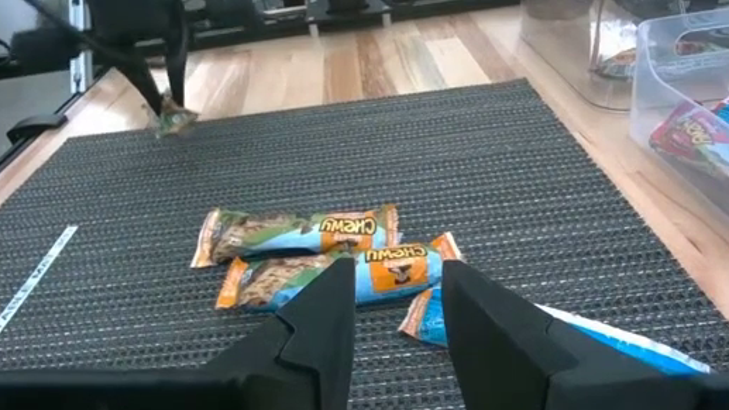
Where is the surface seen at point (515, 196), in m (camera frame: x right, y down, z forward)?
(0.104, -0.006, 0.319)

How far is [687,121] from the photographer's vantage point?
0.309 metres

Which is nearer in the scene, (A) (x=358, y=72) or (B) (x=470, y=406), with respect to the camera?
(B) (x=470, y=406)

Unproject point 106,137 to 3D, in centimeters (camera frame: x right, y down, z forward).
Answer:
(-27.5, -7.2, 48.2)

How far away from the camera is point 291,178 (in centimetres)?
37.2

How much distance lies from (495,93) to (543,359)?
42.4 centimetres

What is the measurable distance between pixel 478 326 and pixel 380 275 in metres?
0.166

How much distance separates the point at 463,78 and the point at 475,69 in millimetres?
28

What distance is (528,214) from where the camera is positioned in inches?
11.92

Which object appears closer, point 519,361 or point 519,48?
point 519,361

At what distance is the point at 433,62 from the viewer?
0.539 meters

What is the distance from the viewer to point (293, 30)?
693 millimetres

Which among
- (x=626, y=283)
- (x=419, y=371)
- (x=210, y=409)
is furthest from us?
(x=626, y=283)

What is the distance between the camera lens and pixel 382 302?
10.05 inches

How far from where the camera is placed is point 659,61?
1.109ft

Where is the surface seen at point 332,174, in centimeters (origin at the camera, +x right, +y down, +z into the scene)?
(-2.6, -2.5, 37.1)

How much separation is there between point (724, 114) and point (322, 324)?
1.181 ft

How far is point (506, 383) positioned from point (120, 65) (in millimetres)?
392

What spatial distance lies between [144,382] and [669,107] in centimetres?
37.6

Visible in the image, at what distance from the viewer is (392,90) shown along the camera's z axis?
1.595 feet

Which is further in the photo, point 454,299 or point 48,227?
point 48,227

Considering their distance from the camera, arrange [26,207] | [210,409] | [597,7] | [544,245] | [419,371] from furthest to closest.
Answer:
[26,207], [597,7], [544,245], [419,371], [210,409]

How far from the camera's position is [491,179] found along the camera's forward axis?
33.8 centimetres
